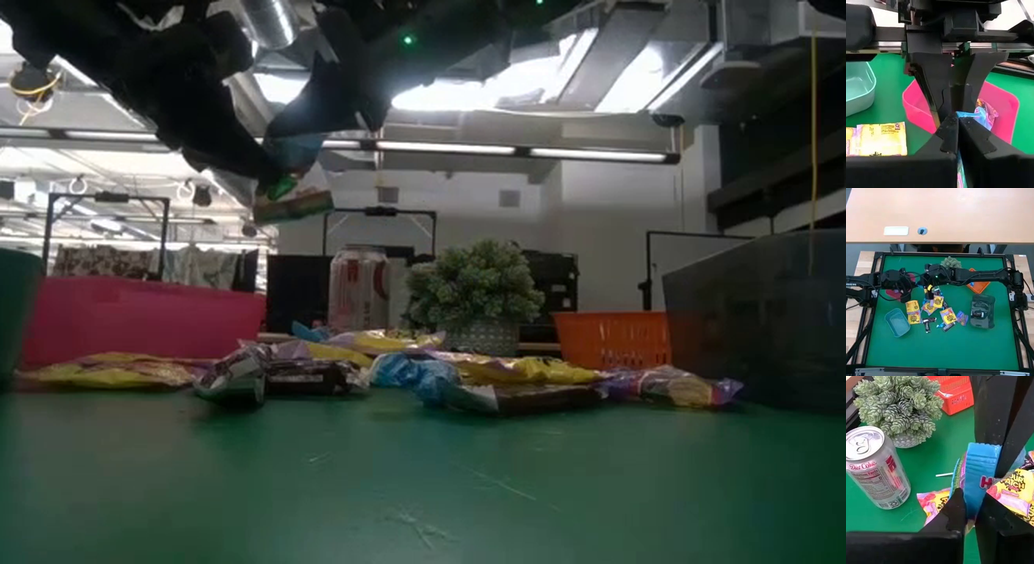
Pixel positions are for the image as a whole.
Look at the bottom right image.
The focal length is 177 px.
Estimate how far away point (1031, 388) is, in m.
0.07
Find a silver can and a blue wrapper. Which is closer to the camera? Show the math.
Silver can: pixel (873, 466), depth ≈ 19.5 cm
Blue wrapper: pixel (971, 496), depth ≈ 8.3 cm
Compare the depths: 8.3 < 19.5
Closer: blue wrapper
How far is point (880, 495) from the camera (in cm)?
23.8
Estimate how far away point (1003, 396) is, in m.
0.07
